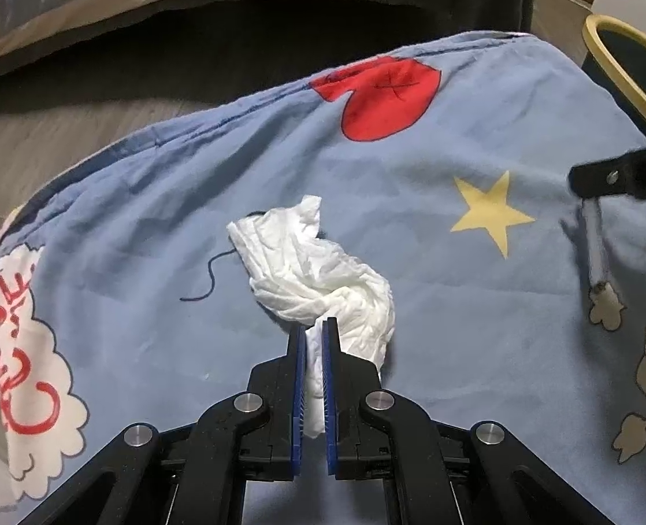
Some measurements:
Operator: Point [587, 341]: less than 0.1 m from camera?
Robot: No.
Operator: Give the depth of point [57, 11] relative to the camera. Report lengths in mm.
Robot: Point [57, 11] sits about 406 mm away.
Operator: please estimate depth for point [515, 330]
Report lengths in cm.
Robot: 15.5 cm from the camera.
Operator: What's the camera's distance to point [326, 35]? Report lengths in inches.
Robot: Its depth is about 24.0 in.
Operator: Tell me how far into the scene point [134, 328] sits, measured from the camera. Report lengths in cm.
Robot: That's 15.6 cm.
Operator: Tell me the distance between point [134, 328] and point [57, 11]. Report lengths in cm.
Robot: I get 70.4 cm.
